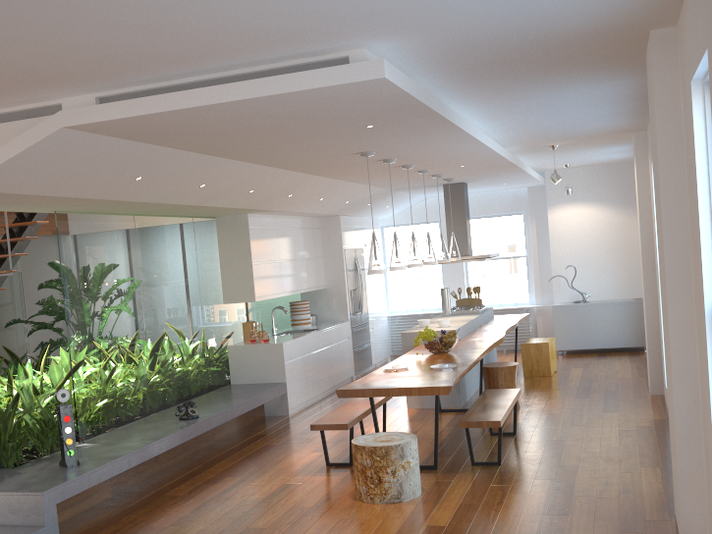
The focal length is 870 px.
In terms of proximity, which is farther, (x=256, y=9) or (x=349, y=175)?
(x=349, y=175)

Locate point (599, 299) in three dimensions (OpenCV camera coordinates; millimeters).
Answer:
(3585, 491, 12990)

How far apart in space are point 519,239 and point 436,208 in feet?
4.58

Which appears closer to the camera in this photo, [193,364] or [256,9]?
[256,9]

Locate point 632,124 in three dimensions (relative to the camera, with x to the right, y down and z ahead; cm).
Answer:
(260, -134, 837)

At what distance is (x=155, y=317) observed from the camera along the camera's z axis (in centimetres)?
830

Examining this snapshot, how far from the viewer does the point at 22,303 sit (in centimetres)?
1012

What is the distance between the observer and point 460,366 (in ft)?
23.9

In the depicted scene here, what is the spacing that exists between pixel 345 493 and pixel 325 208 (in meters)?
5.19

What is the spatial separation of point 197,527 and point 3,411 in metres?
2.04

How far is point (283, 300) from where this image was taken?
454 inches

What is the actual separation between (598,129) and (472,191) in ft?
16.9

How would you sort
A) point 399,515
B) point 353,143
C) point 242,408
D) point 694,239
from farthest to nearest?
point 242,408
point 353,143
point 399,515
point 694,239

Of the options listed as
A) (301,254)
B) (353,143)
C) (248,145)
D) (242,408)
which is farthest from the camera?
(301,254)

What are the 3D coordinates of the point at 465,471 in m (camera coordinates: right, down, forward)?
(0.83, 1.55, 6.57)

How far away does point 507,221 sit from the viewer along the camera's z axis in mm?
14012

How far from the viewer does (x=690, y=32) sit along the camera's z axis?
12.4 ft

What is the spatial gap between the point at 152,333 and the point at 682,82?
17.8 feet

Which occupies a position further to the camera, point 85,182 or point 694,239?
point 85,182

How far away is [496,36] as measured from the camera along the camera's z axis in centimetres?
435

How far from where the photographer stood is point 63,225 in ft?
23.0

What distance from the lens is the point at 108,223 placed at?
25.1 ft

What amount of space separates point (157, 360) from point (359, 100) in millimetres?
4409
